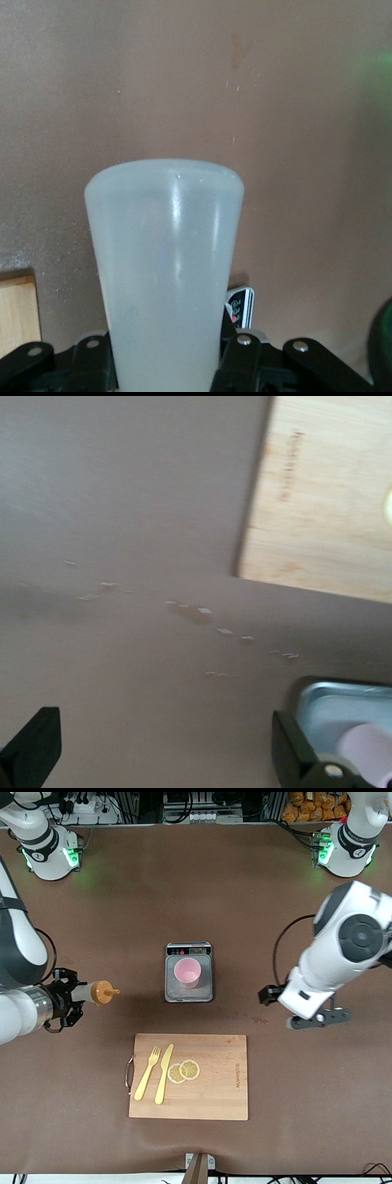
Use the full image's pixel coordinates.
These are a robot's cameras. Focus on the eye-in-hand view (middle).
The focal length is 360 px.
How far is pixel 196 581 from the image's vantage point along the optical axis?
392 millimetres

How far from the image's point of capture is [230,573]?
394 mm

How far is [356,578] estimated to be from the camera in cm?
39.4

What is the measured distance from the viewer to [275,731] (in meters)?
0.15

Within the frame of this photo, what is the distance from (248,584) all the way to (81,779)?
311 millimetres

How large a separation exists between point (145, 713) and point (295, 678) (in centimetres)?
18.2

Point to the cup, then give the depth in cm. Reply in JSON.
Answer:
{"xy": [385, 763], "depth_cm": 33.5}

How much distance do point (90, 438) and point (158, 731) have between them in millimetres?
333

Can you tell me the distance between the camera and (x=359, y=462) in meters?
0.37

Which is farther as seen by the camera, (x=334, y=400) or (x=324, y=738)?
(x=324, y=738)

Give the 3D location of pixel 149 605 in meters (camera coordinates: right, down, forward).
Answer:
(-0.050, 0.015, 0.394)

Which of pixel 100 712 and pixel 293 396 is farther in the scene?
pixel 100 712

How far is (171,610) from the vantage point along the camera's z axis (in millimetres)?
397

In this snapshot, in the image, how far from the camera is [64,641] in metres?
0.39

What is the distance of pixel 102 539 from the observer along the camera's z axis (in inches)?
14.70

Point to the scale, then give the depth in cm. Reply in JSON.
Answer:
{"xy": [359, 700], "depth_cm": 39.9}

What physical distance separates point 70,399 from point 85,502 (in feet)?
0.32

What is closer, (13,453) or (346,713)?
(13,453)

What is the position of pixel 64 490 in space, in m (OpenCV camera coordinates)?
(-0.132, -0.101, 0.359)
